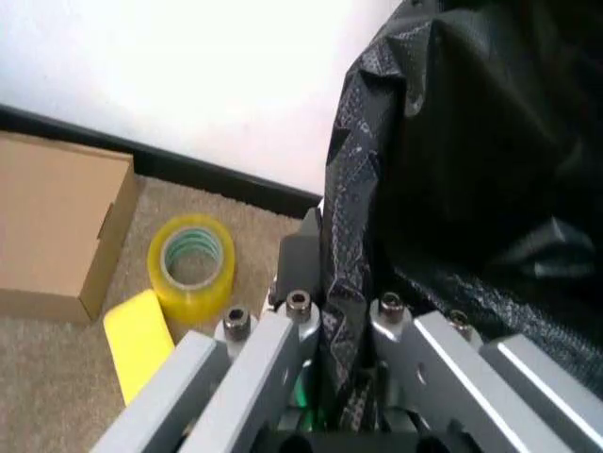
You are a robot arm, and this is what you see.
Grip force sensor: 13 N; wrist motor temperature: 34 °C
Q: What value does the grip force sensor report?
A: 13 N
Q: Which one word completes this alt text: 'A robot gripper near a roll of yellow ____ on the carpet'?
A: Tape
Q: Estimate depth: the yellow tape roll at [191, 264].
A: 477 millimetres
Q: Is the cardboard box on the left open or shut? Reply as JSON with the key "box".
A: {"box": "shut"}
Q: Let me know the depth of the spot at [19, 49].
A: 424 millimetres
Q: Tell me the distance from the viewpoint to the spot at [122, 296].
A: 434 millimetres
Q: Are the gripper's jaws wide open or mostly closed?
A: Mostly closed
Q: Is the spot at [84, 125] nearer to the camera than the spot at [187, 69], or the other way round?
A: the spot at [187, 69]
